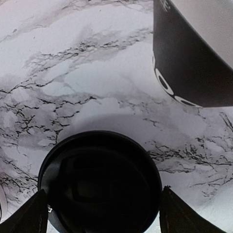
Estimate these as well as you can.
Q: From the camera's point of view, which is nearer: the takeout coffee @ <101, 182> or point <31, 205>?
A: Point <31, 205>
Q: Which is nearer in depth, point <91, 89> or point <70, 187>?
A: Point <70, 187>
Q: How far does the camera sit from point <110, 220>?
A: Around 88 millimeters
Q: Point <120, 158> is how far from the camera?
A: Around 92 millimeters
